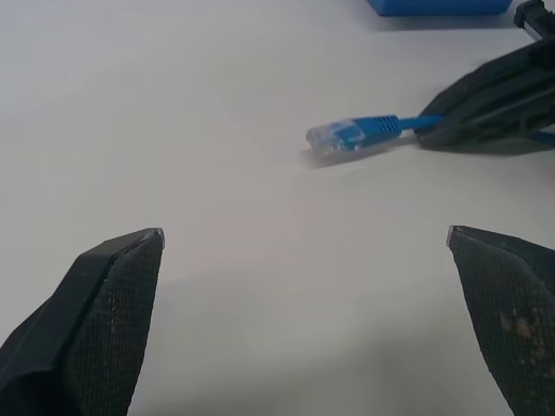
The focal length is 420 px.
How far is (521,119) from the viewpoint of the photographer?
0.18 metres

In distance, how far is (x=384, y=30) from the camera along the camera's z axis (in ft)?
0.88

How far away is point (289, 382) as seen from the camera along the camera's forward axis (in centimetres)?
11.4

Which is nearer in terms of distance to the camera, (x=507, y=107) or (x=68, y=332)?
(x=68, y=332)

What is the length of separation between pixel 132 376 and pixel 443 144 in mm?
168

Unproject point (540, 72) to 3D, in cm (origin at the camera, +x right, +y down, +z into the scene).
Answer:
(10.8, -5.6, 17.2)

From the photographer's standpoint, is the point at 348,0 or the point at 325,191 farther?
the point at 348,0

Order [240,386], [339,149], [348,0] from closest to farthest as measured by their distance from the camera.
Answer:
1. [240,386]
2. [339,149]
3. [348,0]

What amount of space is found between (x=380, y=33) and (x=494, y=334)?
230mm

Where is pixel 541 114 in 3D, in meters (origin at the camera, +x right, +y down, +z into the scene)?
(0.112, -0.039, 0.177)

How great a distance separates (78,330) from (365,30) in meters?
0.26

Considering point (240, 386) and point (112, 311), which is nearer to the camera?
point (112, 311)

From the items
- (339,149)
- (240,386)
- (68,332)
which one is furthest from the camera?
(339,149)

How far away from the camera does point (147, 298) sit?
0.298ft

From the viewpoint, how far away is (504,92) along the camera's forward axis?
17.5 centimetres

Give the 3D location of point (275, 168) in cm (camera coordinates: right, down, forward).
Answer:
(-0.1, -1.7, 18.0)

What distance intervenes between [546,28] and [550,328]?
17.4cm

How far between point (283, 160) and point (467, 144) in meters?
0.09

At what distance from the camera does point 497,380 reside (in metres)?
0.08

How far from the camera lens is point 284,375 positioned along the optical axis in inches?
4.51

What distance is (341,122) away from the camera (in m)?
0.18

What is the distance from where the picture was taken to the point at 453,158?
0.20 metres
